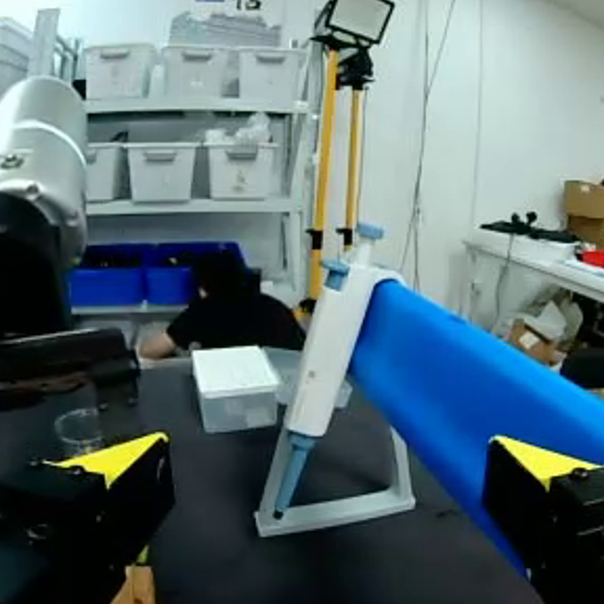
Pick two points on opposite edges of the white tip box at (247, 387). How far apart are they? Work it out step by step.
Physical span ≈ 10.8 cm
Endpoints: (198, 393), (282, 384)
Span in the image = √((282 − 198)² + (393 − 384)²) = 84 px
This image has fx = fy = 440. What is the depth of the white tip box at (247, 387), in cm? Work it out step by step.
Depth = focal length × physical span / span in the image = 440 × 10.8 / 84 = 56.6 cm
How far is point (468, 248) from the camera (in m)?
2.477
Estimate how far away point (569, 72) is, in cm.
278.9
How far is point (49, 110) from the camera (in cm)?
27.4
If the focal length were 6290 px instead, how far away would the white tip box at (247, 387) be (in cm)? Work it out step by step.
Depth = focal length × physical span / span in the image = 6290 × 10.8 / 84 = 808.7 cm
